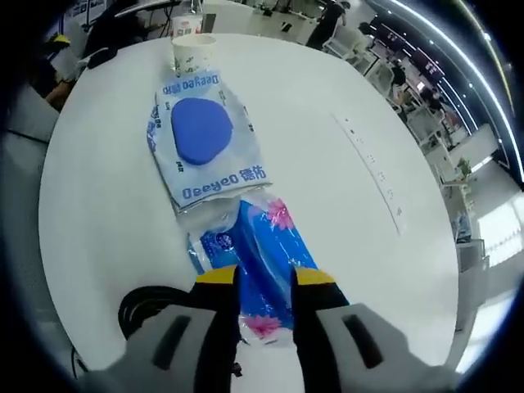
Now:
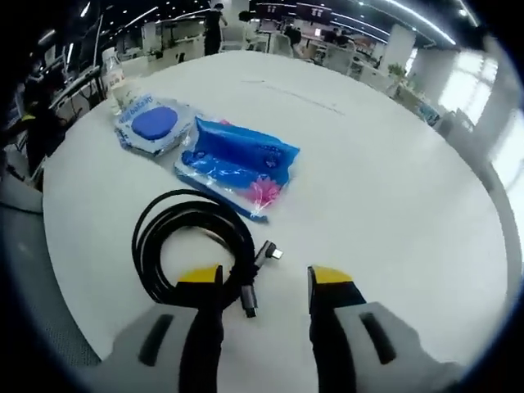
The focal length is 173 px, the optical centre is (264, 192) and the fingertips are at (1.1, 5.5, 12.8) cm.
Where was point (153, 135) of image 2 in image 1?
[186, 157]
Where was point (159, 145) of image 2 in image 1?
[186, 183]
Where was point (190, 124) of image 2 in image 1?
[239, 179]
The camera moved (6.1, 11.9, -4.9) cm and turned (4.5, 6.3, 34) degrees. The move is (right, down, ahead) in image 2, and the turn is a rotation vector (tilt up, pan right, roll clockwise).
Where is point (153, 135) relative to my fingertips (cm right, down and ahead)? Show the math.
Same point in image 1: (186, 157)
Lens distortion: too large to triangulate
Estimated depth ≈ 21.0 cm
Right of the camera ≈ -16.7 cm
Down from the camera ≈ -8.6 cm
Offset = (right, down, depth) - fingertips = (-16.7, -8.6, 21.0) - (1.1, 5.5, 12.8) = (-17.8, -14.1, 8.2) cm
Would the fingertips close on that exact spot? no
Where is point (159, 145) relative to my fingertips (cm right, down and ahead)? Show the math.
Same point in image 1: (186, 183)
Lens distortion: too large to triangulate
Estimated depth ≈ 19.7 cm
Right of the camera ≈ -14.3 cm
Down from the camera ≈ -6.5 cm
Offset = (right, down, depth) - fingertips = (-14.3, -6.5, 19.7) - (1.1, 5.5, 12.8) = (-15.4, -12.0, 6.9) cm
Would the fingertips close on that exact spot? no
